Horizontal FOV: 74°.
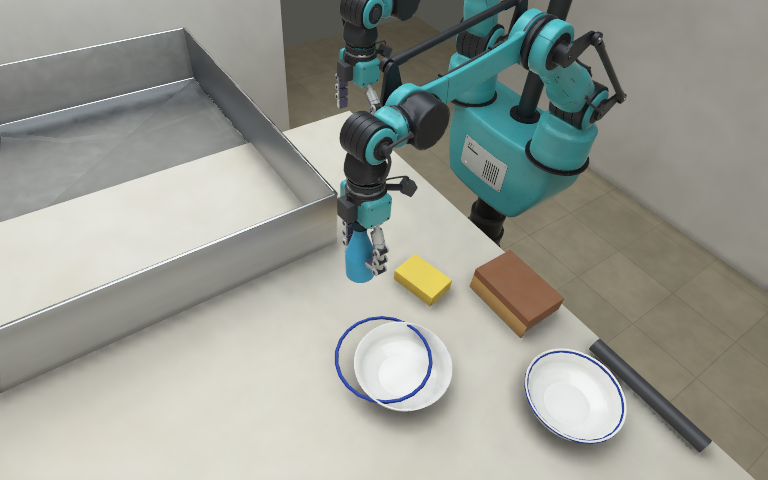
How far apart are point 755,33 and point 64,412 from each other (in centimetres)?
271.8

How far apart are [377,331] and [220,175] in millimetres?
719

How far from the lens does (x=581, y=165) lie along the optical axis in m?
1.326

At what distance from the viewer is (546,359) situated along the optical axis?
1.103m

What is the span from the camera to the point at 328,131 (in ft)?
5.519

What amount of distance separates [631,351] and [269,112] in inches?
82.30

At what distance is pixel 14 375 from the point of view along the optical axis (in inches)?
39.32

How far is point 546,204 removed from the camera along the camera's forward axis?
9.200 feet

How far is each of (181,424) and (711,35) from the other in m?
2.567

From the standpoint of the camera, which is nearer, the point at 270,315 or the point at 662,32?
the point at 270,315

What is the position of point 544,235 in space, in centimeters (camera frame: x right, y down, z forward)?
(83.1, -2.3, 263.7)

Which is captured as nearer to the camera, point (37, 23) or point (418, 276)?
point (418, 276)

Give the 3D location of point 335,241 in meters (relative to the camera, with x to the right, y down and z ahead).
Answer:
(-0.128, 0.004, 1.341)

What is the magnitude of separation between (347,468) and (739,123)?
7.698 ft

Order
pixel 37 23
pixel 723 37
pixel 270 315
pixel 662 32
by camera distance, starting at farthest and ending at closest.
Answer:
pixel 662 32 → pixel 723 37 → pixel 37 23 → pixel 270 315

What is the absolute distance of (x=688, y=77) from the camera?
7.875ft

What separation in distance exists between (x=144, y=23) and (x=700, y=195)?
269.6cm

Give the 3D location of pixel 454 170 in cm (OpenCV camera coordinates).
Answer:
(23.0, -22.7, 166.2)

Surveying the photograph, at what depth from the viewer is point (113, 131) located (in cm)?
162.5

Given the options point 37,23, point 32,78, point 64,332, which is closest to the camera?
point 64,332

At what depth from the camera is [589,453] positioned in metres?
1.010

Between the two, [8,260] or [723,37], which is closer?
[8,260]

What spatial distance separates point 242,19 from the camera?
2284 millimetres
